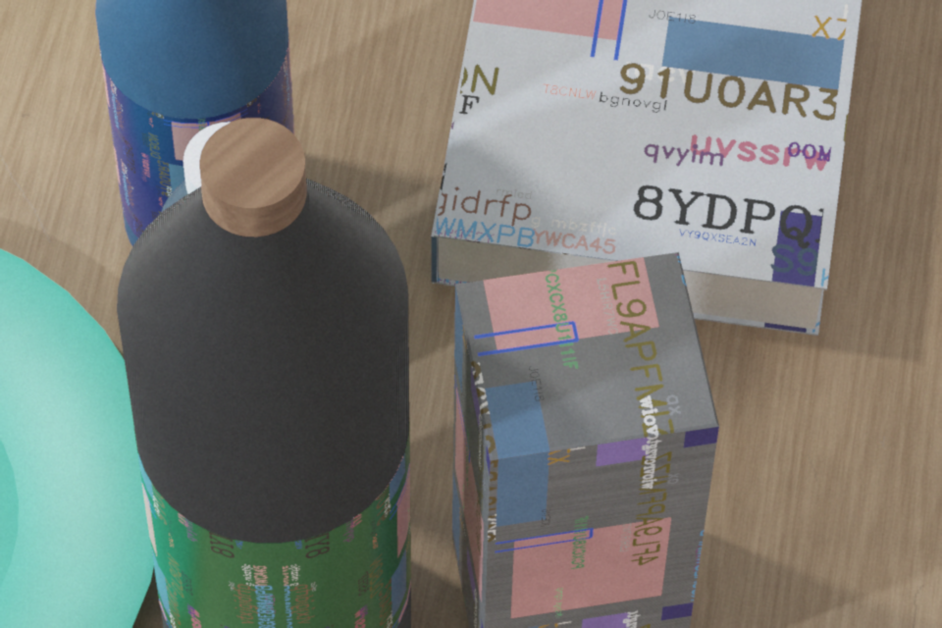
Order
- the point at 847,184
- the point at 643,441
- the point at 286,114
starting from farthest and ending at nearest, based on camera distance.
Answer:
the point at 847,184 → the point at 286,114 → the point at 643,441

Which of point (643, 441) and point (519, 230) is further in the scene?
point (519, 230)

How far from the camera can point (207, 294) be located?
1.082 metres

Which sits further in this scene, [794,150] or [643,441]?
[794,150]

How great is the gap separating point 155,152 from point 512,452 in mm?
228

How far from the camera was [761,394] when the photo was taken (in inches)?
54.08

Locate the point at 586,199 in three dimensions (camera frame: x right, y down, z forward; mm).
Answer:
(42, -42, 1373)

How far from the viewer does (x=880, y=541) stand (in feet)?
4.412

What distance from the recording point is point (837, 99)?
54.93 inches

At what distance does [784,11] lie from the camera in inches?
55.69

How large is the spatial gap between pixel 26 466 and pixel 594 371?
0.895 feet

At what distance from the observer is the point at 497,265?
1.381 meters

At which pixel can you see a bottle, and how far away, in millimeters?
(271,396), 1097 millimeters

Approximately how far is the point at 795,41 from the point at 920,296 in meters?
0.108

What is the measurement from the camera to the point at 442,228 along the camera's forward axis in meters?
1.366

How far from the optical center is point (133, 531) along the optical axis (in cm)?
132.9

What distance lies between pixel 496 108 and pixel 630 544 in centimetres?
23.1

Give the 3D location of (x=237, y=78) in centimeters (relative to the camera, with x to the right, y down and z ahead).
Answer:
(-8.0, -8.1, 127.8)
